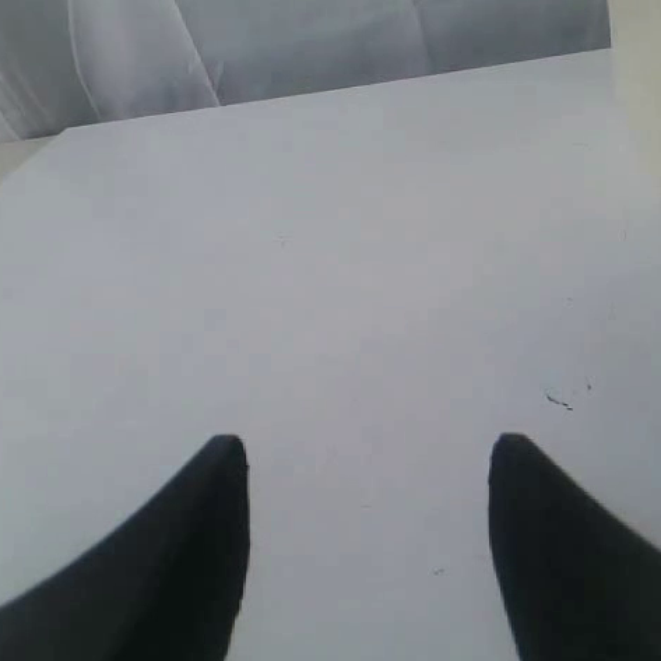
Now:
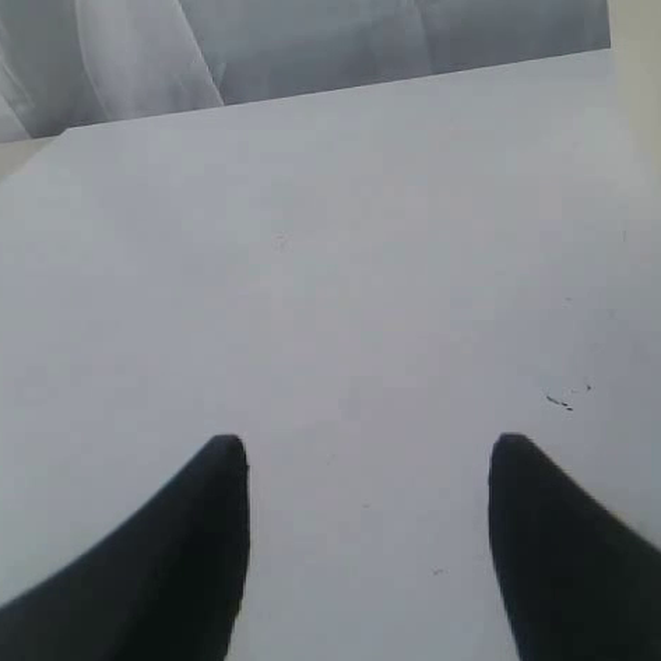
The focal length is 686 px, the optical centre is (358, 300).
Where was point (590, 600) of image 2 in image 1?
on the gripper
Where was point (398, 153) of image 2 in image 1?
[397, 153]
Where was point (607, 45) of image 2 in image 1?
[607, 45]
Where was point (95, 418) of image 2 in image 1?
[93, 418]
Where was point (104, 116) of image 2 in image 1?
[98, 119]
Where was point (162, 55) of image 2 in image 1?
[160, 55]
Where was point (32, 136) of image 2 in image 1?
[28, 138]
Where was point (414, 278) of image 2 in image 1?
[413, 278]
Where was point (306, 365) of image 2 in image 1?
[305, 365]
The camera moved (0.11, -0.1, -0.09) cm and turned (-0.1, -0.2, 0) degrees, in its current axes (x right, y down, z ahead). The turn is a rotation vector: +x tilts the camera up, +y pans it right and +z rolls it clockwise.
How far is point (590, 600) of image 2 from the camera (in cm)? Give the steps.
Match in image 1: it moves with the camera, so can't triangulate
Depth ≈ 7.3 cm
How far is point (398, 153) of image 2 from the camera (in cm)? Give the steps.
Match in image 1: (397, 153)
Lens distortion: small
Corrected for the turn = (397, 153) rotated by (0.1, 0.2, 0) degrees = (399, 152)
Disparity in x = 399 − 398 = 1 px, too small to triangulate
Depth ≈ 58.2 cm
